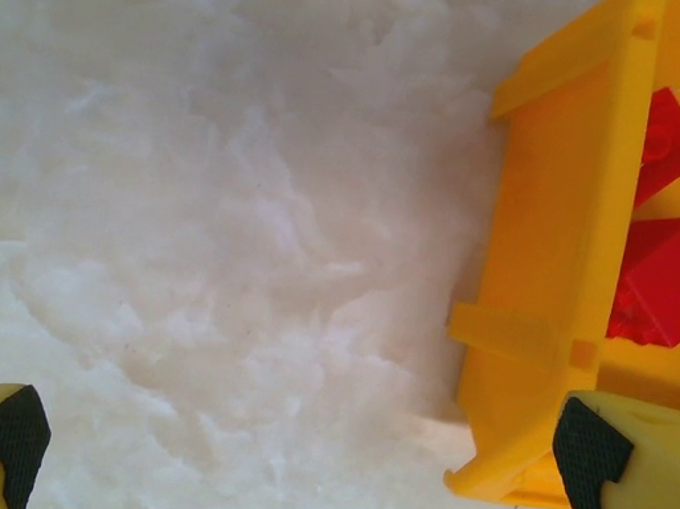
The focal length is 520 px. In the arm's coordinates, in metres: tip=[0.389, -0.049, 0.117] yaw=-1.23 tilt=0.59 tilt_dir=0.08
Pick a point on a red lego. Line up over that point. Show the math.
Red lego: at (671, 286)
Spot straight below the gripper: (251, 344)
Error right in the image ≈ 0.144 m
Error up in the image ≈ 0.022 m
Image right, in the arm's axes = (cos(yaw), sin(yaw)) = (cos(-1.23), sin(-1.23)) = (0.334, -0.942)
Image up, in the arm's axes = (-sin(yaw), cos(yaw)) = (0.942, 0.334)
Move = error right × image right + error up × image up = 0.144 × (0.334, -0.942) + 0.022 × (0.942, 0.334) = (0.069, -0.128) m
New position = tip + move = (0.389, -0.049) + (0.069, -0.128) = (0.458, -0.177) m
Length of the move = √(0.069² + (-0.128)²) = 0.145 m
Lined up before moving (within 0.02 m)? 0.145 ≥ 0.02, so no
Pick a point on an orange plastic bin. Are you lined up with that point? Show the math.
Orange plastic bin: at (574, 103)
Spot straight below the gripper: (251, 344)
Error right in the image ≈ 0.094 m
Error up in the image ≈ 0.079 m
Image right, in the arm's axes = (cos(yaw), sin(yaw)) = (cos(-1.23), sin(-1.23)) = (0.334, -0.942)
Image up, in the arm's axes = (-sin(yaw), cos(yaw)) = (0.942, 0.334)
Move = error right × image right + error up × image up = 0.094 × (0.334, -0.942) + 0.079 × (0.942, 0.334) = (0.106, -0.062) m
New position = tip + move = (0.389, -0.049) + (0.106, -0.062) = (0.495, -0.111) m
Length of the move = √(0.106² + (-0.062)²) = 0.123 m
Lined up (within 0.02 m)? 0.123 ≥ 0.02, so no
